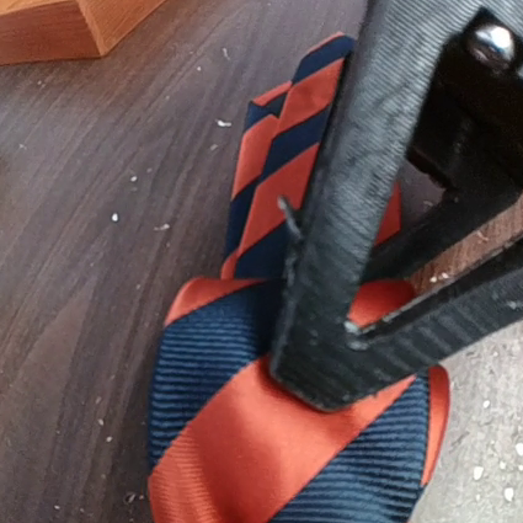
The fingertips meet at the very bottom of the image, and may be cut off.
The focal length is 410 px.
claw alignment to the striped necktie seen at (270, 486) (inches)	left by 0.0, then up by 1.2
